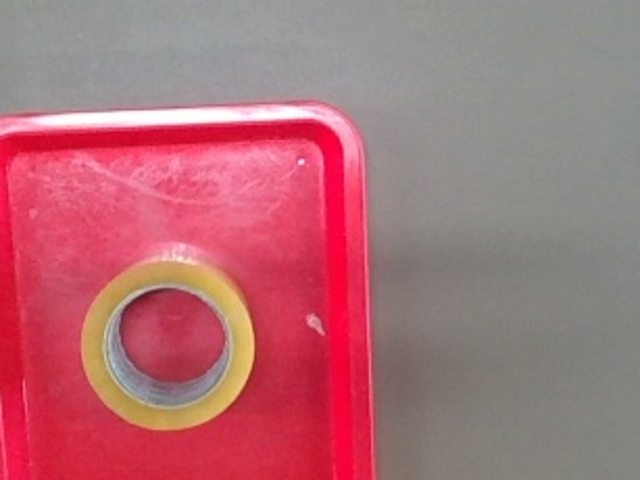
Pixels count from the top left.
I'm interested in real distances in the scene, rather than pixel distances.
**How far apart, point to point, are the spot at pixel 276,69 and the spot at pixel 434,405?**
265 mm

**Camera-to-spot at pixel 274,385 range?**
577 mm

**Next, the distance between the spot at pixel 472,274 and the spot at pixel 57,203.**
296 mm

